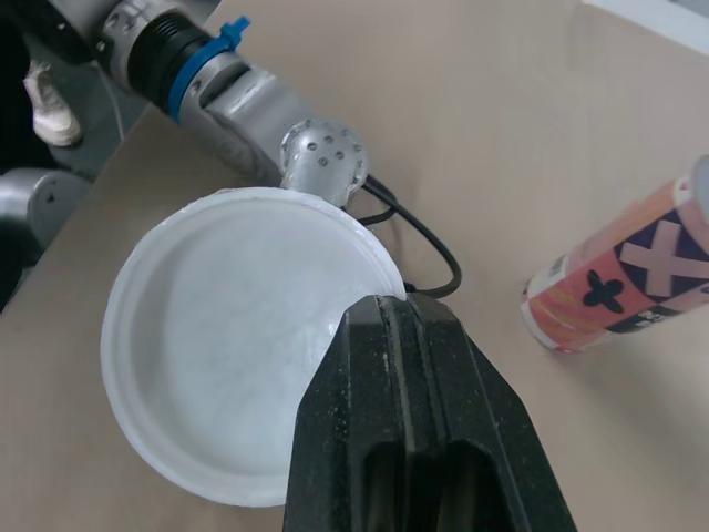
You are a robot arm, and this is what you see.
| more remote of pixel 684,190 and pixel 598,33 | pixel 598,33 |
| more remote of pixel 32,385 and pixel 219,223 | pixel 32,385 |
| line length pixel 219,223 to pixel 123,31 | 8.8 in |
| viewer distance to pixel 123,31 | 10.0 in |
